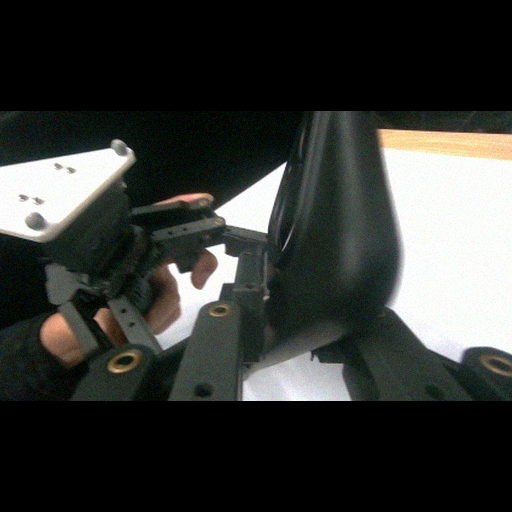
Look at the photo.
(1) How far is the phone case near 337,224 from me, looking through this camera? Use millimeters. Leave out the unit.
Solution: 58
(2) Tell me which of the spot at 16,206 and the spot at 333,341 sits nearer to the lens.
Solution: spot at 333,341
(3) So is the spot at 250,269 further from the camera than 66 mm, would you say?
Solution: Yes
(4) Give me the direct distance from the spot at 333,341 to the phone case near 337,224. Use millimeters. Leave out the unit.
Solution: 32
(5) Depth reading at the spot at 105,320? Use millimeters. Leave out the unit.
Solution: 157
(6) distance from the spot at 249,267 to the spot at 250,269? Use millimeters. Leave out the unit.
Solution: 2
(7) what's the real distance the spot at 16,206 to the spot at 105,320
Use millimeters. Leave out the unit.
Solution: 76
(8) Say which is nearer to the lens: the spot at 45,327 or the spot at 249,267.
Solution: spot at 249,267
